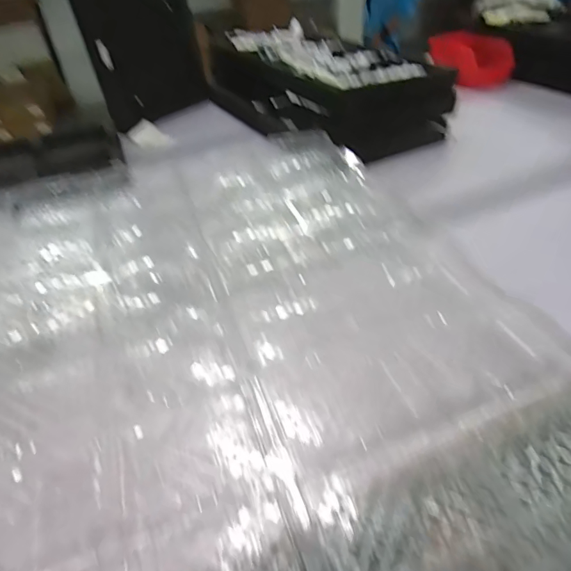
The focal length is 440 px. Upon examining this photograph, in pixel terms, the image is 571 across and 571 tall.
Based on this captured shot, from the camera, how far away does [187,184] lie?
515 millimetres

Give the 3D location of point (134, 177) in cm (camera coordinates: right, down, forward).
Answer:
(-19.3, -13.8, 56.0)

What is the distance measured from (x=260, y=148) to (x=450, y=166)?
0.274 m

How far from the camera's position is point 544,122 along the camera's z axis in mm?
730

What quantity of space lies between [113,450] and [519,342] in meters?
0.291

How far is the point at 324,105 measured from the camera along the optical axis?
631 mm

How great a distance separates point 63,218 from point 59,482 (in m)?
0.303

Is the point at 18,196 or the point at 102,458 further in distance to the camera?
the point at 18,196

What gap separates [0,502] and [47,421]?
58 millimetres

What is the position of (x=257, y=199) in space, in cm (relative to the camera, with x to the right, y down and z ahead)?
(-3.1, -9.6, 48.8)

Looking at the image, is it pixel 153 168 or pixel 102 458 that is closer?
pixel 102 458

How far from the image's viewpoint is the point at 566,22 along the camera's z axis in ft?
2.854

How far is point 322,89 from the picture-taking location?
622mm

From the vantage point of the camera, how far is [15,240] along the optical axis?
45.5 cm

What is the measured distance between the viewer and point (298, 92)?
0.665 meters

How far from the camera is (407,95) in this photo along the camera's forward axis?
62.3cm

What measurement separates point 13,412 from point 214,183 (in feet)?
1.034

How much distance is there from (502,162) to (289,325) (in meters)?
0.445

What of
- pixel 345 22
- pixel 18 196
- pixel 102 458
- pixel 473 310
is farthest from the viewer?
pixel 345 22

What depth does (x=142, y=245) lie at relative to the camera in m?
0.464

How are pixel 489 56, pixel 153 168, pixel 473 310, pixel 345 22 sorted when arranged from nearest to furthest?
pixel 473 310, pixel 153 168, pixel 489 56, pixel 345 22

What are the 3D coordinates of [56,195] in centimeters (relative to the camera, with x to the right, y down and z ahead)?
(-26.4, -10.4, 50.3)

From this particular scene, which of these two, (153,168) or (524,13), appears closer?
(153,168)
